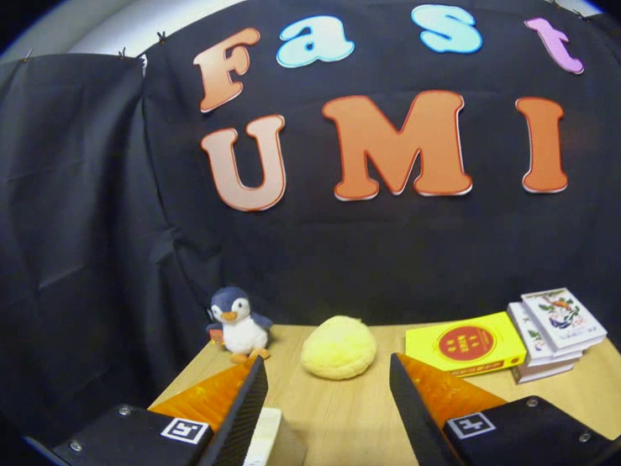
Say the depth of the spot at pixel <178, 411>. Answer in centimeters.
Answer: 8.2cm.
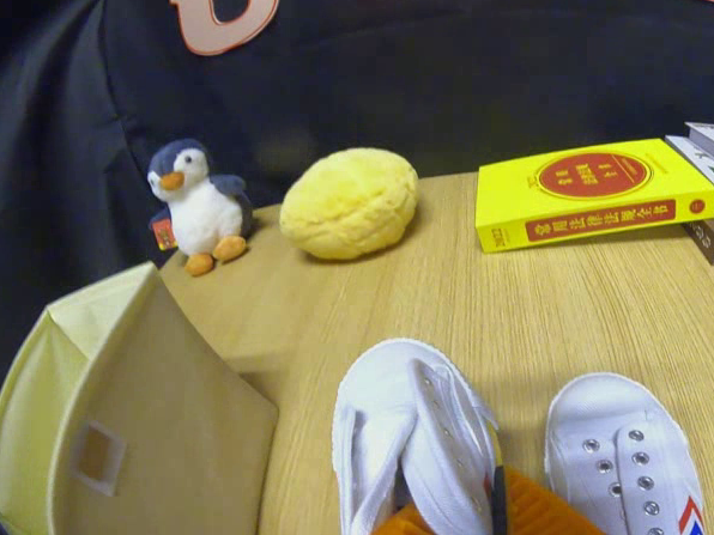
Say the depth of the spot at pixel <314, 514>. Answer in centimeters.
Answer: 22.9cm.
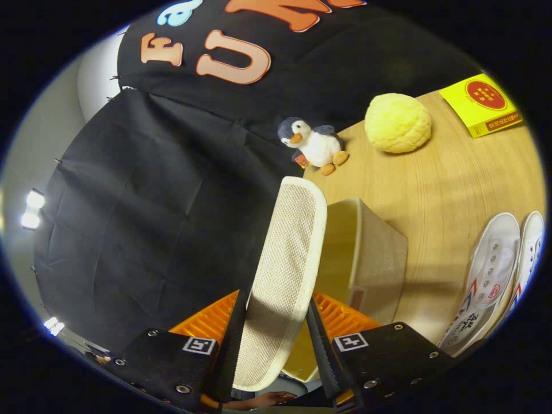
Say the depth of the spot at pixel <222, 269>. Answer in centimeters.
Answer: 85.3cm.
